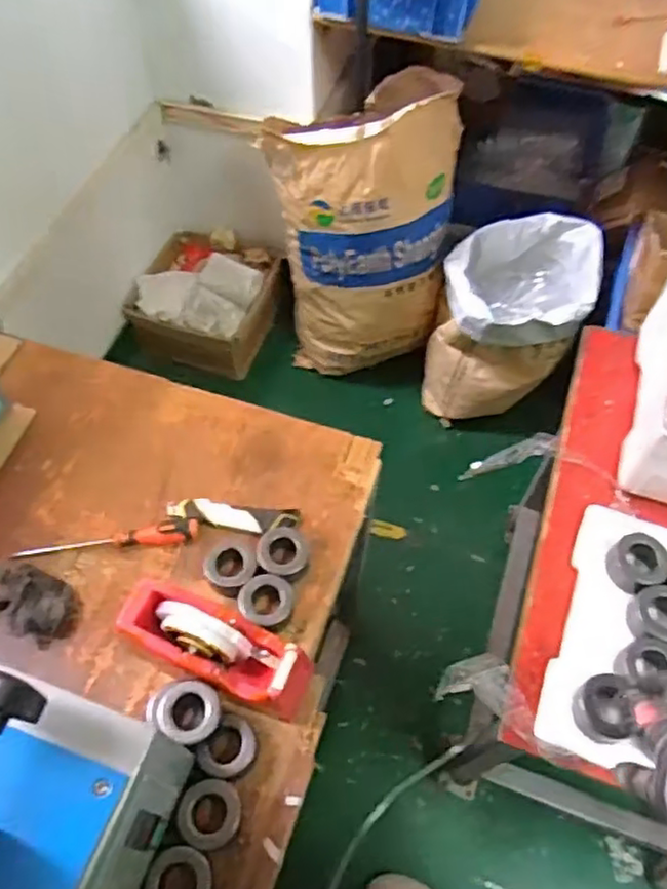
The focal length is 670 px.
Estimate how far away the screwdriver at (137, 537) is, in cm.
82.1
